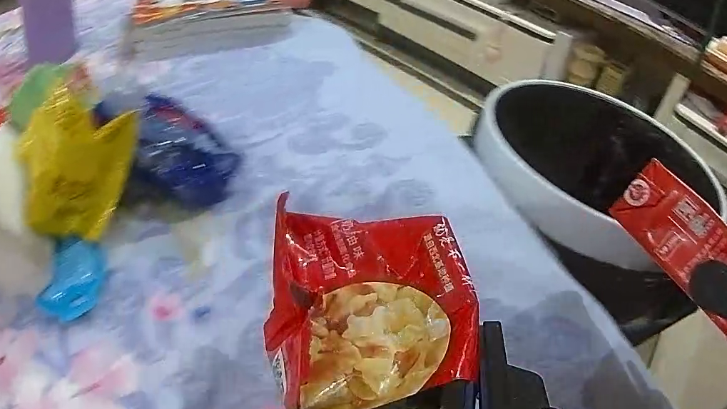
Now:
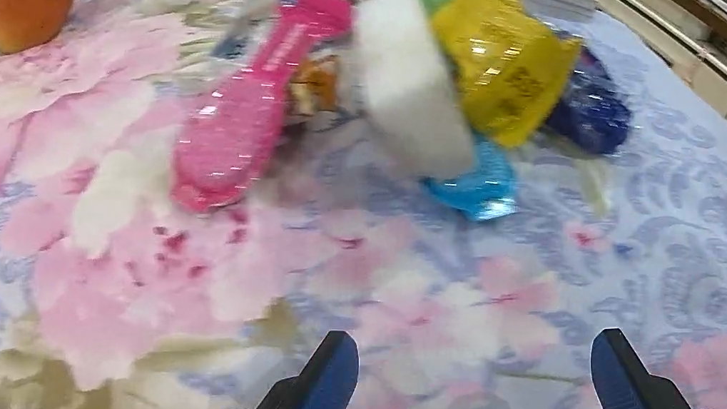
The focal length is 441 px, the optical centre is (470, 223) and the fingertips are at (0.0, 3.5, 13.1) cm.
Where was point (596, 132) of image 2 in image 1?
[188, 190]
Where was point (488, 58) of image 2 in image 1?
[35, 177]
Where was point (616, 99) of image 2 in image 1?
[198, 149]
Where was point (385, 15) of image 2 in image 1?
out of view
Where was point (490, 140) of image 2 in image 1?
[82, 239]
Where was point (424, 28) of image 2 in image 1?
[4, 161]
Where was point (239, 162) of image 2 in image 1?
out of view
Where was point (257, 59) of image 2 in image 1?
out of view
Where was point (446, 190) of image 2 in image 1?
[47, 300]
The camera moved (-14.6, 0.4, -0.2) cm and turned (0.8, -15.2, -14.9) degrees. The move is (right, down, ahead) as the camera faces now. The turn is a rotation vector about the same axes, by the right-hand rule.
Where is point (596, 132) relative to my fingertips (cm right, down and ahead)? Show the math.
In image 1: (188, 190)
Lens distortion: too large to triangulate
Depth ≈ 22.2 cm
Right of the camera ≈ 6.7 cm
Down from the camera ≈ -4.8 cm
Offset = (right, down, depth) − fingertips = (6.7, -4.8, 22.2) − (0.0, 3.5, 13.1) = (6.7, -8.3, 9.1) cm
Between the fingers? no
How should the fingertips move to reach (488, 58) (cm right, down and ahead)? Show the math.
In image 1: (35, 177)
Lens distortion: too large to triangulate
Depth ≈ 16.3 cm
Right of the camera ≈ 0.7 cm
Down from the camera ≈ -6.4 cm
Offset = (right, down, depth) − fingertips = (0.7, -6.4, 16.3) − (0.0, 3.5, 13.1) = (0.7, -9.9, 3.2) cm
Between the fingers? no
